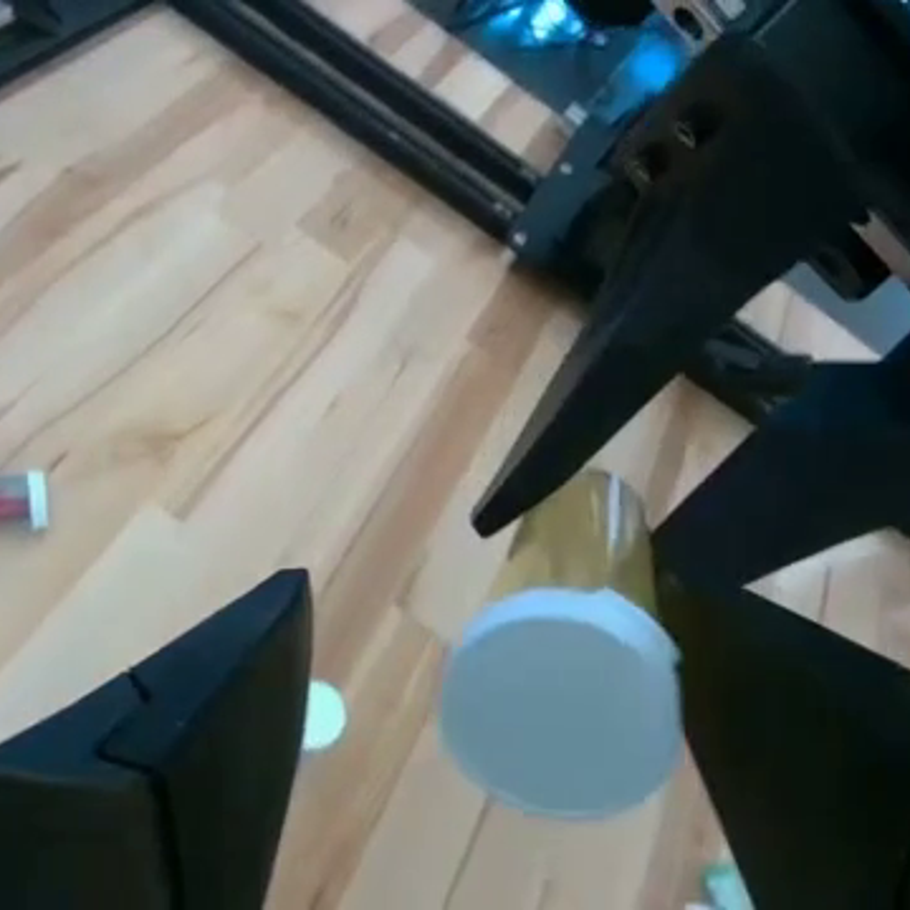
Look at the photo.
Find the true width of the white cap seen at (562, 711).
around 0.025 meters

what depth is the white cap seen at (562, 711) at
around 0.087 meters

